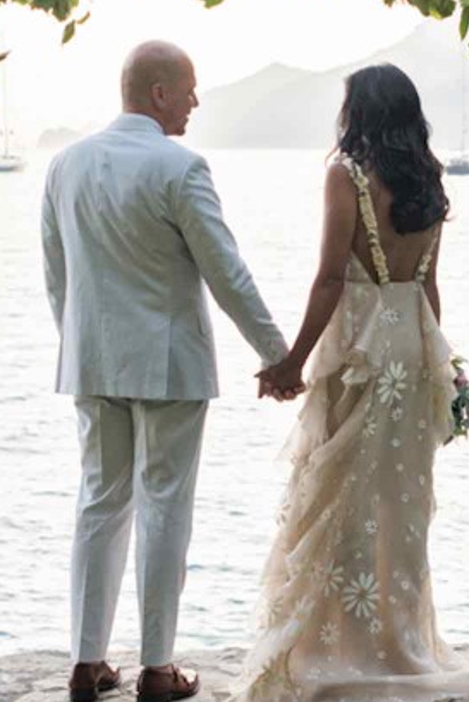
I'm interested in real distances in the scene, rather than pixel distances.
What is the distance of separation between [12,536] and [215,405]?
9168 mm

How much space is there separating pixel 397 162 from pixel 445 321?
25.2m

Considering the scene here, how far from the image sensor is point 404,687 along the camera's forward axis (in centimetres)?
584

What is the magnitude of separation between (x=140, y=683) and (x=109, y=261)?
132cm

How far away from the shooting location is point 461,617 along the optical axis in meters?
9.26

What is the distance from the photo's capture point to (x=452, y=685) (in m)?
5.89

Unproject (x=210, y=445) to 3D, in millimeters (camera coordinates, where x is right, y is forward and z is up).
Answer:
(-215, 16860, -842)

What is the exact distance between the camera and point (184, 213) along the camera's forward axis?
556 cm

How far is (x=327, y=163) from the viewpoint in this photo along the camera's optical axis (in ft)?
18.2

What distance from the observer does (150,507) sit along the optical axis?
18.9 ft

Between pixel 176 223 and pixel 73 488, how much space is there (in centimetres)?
890

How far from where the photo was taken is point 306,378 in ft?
19.2

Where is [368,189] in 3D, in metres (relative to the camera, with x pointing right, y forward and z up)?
(0.40, 5.59, 0.48)

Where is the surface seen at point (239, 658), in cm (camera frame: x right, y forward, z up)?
(2, 663, -108)

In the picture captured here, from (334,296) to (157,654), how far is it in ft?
4.07

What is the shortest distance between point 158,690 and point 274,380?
1046 mm

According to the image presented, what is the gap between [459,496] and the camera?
13.4m

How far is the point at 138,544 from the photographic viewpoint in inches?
236
